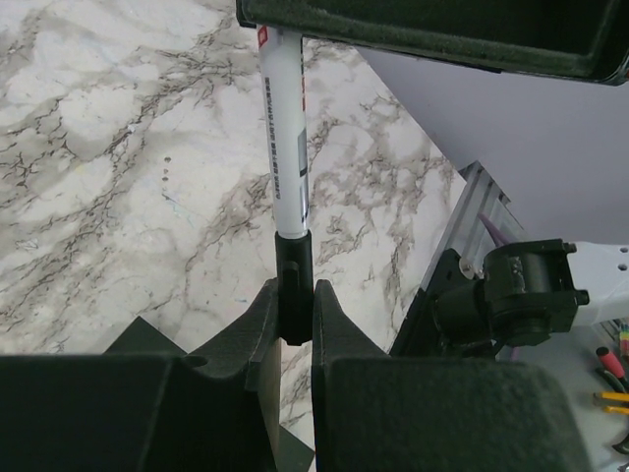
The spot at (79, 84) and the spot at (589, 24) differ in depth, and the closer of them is the spot at (589, 24).
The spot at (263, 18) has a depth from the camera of 3.1 inches.
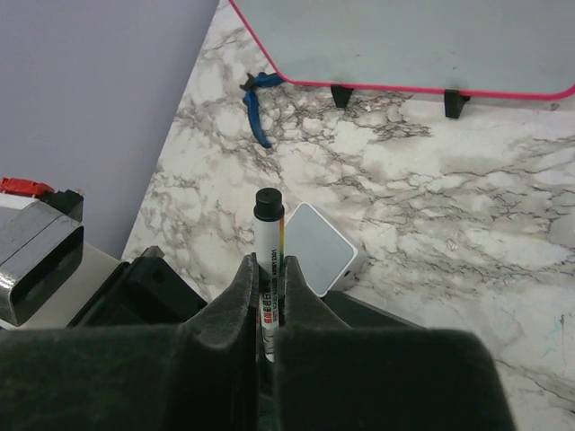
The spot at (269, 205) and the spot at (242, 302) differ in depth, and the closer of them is the spot at (242, 302).
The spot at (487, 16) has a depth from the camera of 10.1 inches.
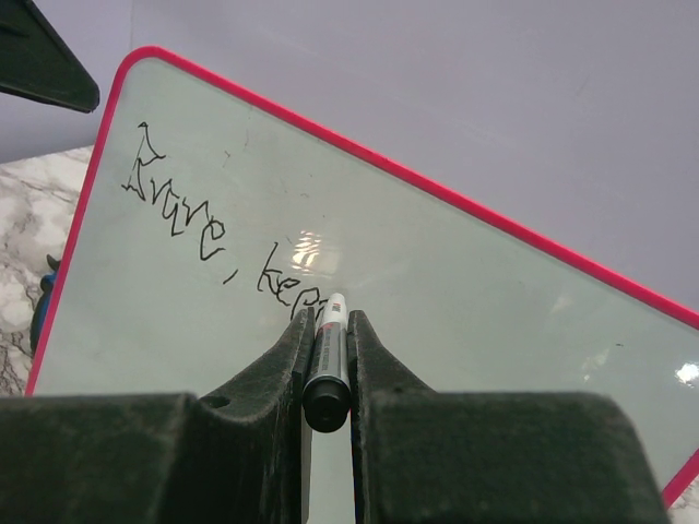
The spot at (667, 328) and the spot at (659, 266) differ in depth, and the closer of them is the spot at (667, 328).
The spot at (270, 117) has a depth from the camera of 8.5 inches.
